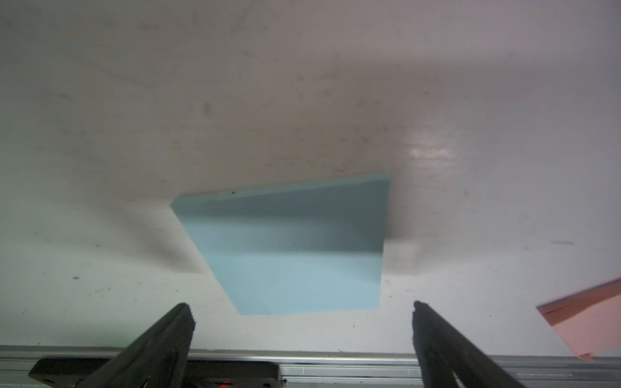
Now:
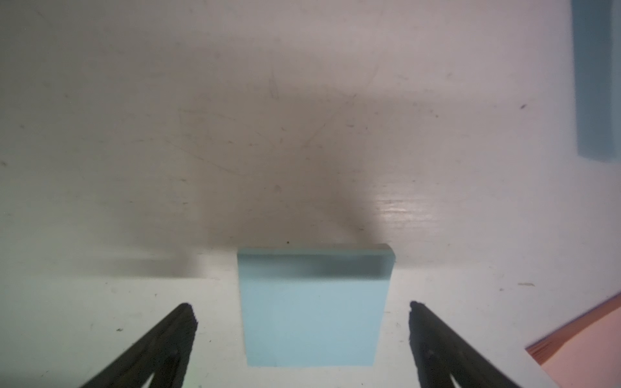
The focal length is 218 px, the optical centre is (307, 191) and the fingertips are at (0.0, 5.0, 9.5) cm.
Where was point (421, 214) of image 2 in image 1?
[433, 148]
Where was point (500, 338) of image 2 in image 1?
[510, 298]
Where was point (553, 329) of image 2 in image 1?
[574, 291]
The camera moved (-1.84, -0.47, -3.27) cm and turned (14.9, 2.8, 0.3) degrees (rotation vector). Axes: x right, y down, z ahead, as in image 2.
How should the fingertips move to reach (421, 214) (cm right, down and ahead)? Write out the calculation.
Same point in image 1: (433, 148)
Lens distortion: small
Without the rotation = (433, 148) rotated by (-14.9, -2.8, -0.3) degrees = (417, 205)
Disparity in y = 205 - 214 = -9 px, too small to triangulate
Depth ≈ 10.3 cm
Right of the camera = (x - centre x) · depth / focal length = (421 - 307) · 10.3 / 218 = 5.4 cm
Down from the camera = (y - centre y) · depth / focal length = (214 - 191) · 10.3 / 218 = 1.1 cm
From the fingertips = (right, down, depth) - fingertips = (5.4, 1.1, 10.3) - (0.0, 5.0, 9.5) = (5.4, -3.9, 0.8) cm
Between the fingers? no
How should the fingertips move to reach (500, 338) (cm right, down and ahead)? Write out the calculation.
Same point in image 1: (510, 298)
Lens distortion: small
Without the rotation = (510, 298) rotated by (-14.9, -2.8, -0.3) degrees = (526, 372)
Disparity in y = 372 - 338 = 34 px
Pixels from centre = 372 - 191 = 181 px
Depth = (focal length · move down - pixels from centre · move ahead) / disparity = (218 · (-0.47) - 181 · (-3.27)) / 34 = (-102.46 - (-591.87)) / 34 = 489.41 / 34 = 14.4 cm
Right of the camera ≈ 12.9 cm
Down from the camera ≈ 9.1 cm
From the fingertips = (right, down, depth) - fingertips = (12.9, 9.1, 14.4) - (0.0, 5.0, 9.5) = (12.9, 4.1, 4.9) cm
Between the fingers? no
